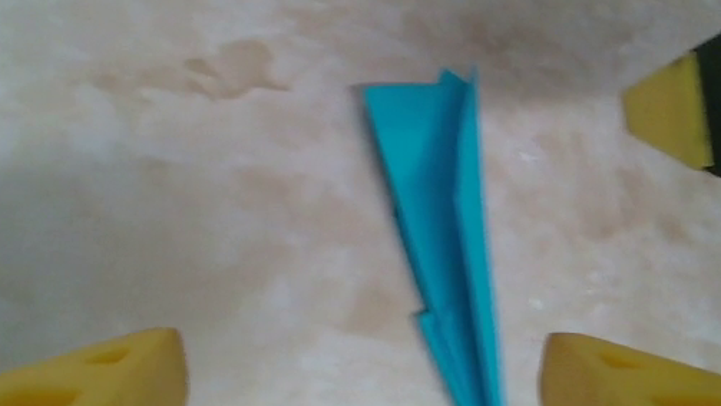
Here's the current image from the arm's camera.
Follow the gripper's pointing line: does it get within 2.1 centimetres of the teal paper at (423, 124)? Return a boolean. false
how far ahead of the gripper tips is the teal paper along its axis
Use centimetres. 18.0
